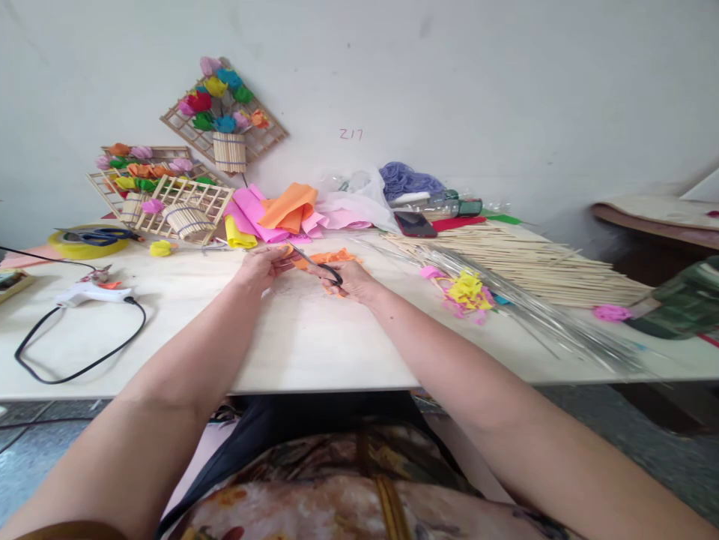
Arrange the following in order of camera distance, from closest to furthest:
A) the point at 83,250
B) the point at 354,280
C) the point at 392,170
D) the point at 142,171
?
the point at 354,280 < the point at 83,250 < the point at 142,171 < the point at 392,170

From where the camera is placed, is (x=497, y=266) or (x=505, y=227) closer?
(x=497, y=266)

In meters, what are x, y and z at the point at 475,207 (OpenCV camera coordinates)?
(0.292, -0.217, 0.693)

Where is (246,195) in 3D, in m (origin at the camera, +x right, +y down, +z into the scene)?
(-0.307, -0.271, 0.587)

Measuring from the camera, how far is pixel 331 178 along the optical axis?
675 mm

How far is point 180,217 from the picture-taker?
424mm

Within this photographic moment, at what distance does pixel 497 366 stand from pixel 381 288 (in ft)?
0.498

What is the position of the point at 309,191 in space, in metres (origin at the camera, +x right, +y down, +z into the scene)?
(-0.137, -0.283, 0.620)

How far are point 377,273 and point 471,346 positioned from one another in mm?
233

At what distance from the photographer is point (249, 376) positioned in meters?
0.251

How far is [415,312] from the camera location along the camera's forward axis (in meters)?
0.313

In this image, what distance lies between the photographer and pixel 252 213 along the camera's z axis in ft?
1.822

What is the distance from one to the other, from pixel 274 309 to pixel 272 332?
0.168 ft

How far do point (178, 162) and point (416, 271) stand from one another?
0.671 metres

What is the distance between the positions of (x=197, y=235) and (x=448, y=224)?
2.044 feet

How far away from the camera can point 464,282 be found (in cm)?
41.3

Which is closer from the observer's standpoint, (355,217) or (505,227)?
(355,217)

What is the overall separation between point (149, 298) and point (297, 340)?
261 millimetres

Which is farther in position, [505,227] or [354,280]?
[505,227]

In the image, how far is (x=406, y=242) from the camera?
58.3 centimetres

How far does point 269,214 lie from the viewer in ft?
1.666

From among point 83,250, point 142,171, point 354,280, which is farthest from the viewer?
point 142,171

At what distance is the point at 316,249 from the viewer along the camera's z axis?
51.7 cm
